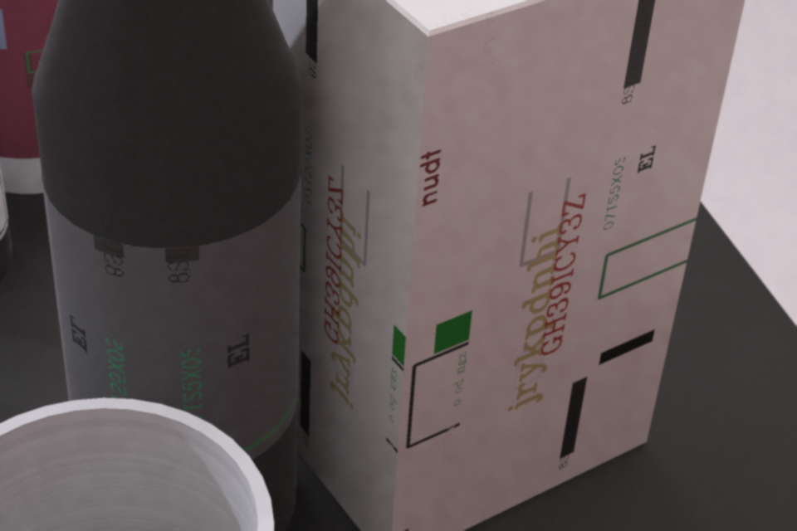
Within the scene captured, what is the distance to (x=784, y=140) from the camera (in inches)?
87.63

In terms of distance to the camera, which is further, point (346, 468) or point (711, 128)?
point (346, 468)

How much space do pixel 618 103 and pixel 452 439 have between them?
0.328 ft

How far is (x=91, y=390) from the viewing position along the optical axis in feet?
1.254

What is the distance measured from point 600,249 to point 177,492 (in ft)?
0.407

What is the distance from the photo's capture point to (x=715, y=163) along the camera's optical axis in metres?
2.176

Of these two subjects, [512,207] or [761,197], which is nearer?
[512,207]

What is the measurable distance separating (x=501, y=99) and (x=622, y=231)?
0.070 metres

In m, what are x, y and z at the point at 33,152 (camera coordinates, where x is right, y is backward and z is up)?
(-0.123, -0.530, 0.038)

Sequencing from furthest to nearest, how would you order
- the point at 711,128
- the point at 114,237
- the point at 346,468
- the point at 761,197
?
the point at 761,197
the point at 346,468
the point at 711,128
the point at 114,237

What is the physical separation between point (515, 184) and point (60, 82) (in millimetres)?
104

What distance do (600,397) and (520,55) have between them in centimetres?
13.3

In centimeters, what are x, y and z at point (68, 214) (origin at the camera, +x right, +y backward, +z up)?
(-7.3, -34.9, 1.1)

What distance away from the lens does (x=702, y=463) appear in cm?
46.0

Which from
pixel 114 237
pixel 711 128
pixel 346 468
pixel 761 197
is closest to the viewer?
pixel 114 237

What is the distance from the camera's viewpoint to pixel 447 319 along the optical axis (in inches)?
14.74

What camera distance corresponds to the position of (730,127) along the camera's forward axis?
7.363ft

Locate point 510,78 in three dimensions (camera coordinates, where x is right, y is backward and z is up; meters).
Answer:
(0.024, -0.337, 0.040)

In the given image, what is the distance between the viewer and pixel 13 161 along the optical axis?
0.532 m

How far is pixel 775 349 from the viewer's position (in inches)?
19.66

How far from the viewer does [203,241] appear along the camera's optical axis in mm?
345

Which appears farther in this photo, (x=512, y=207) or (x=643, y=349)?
(x=643, y=349)

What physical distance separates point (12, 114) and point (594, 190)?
0.227 metres
